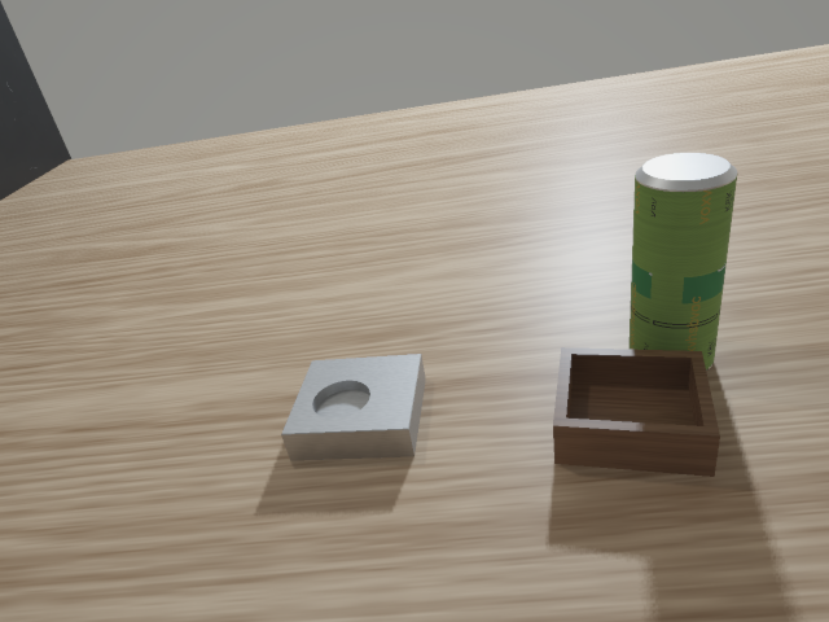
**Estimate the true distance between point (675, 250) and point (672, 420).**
9.8 centimetres.

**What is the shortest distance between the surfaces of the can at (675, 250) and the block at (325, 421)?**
14.0 centimetres.

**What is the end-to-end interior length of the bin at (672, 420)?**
6.9 centimetres.

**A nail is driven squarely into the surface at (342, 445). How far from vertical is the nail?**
90°.

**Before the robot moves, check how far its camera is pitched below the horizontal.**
31°.

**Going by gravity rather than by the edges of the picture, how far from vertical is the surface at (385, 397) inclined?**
90°.

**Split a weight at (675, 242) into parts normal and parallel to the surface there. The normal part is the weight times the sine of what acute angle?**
0°.

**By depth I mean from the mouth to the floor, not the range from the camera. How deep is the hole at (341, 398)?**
0.8 centimetres.

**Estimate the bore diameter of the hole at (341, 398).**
3.8 centimetres.

